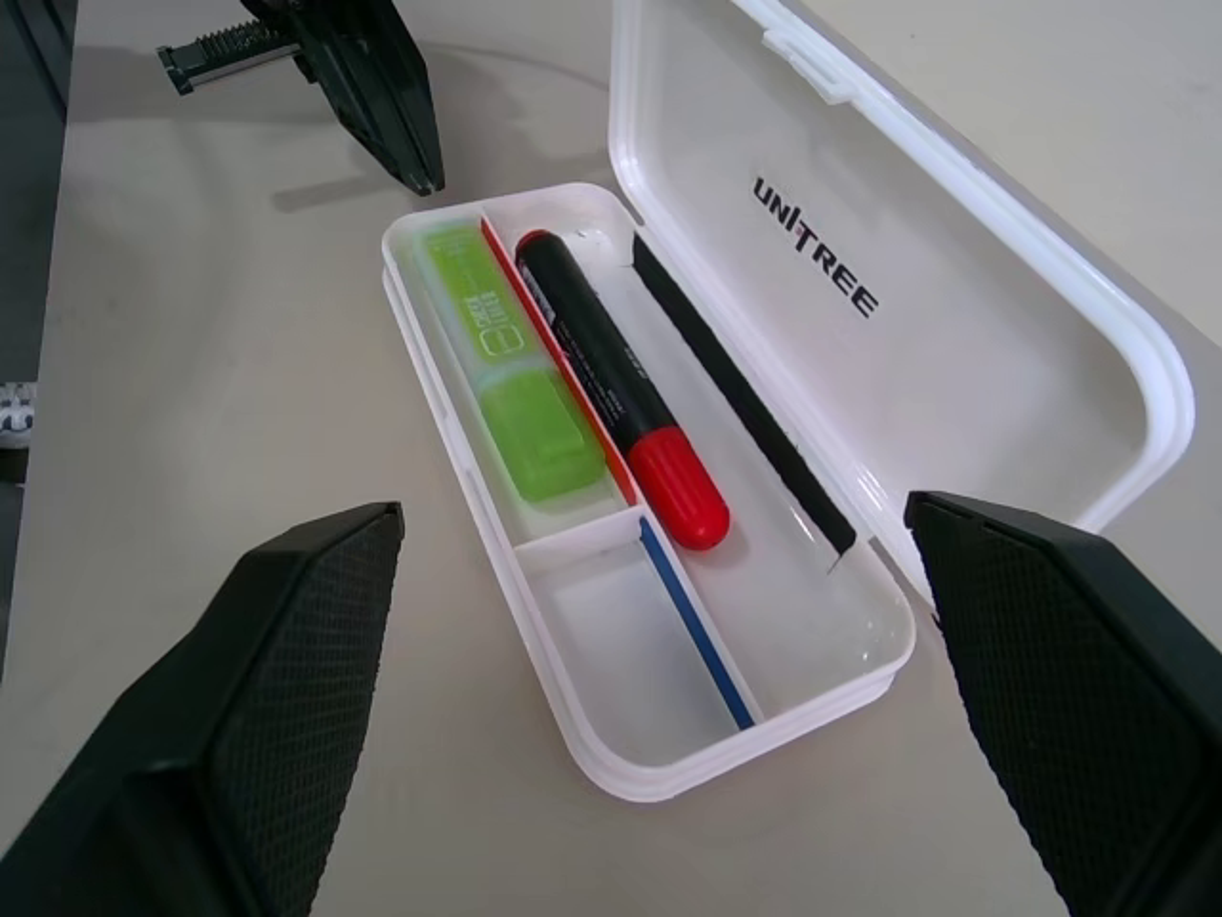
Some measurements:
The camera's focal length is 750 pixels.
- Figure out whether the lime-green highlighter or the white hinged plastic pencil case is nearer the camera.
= white hinged plastic pencil case
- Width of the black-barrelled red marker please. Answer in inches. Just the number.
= 0.8
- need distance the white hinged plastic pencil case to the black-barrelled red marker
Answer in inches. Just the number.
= 4.1
